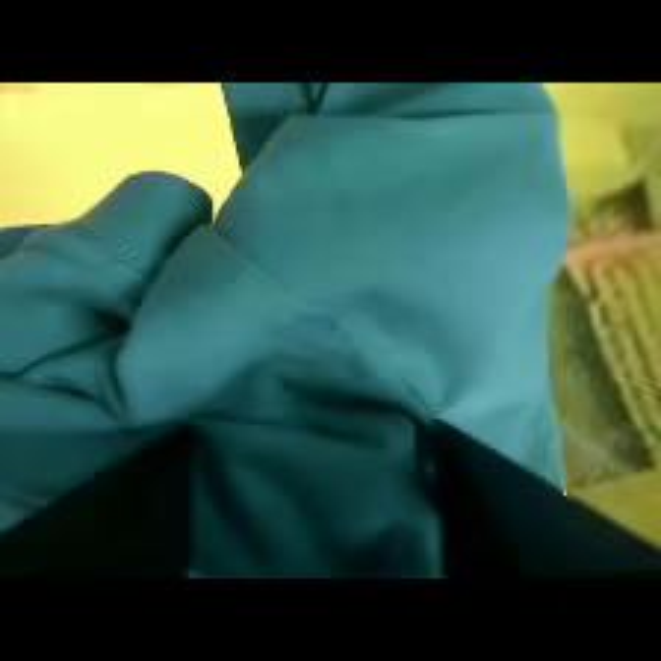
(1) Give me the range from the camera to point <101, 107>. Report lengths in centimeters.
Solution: ~19.0 centimeters
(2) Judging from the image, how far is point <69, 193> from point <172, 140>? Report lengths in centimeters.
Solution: ~3.3 centimeters
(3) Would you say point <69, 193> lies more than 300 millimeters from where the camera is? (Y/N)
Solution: N
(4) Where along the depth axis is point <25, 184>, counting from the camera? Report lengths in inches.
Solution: ~7.8 inches
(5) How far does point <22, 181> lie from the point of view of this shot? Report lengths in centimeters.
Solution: ~19.8 centimeters
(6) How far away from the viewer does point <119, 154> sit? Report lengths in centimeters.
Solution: ~19.5 centimeters
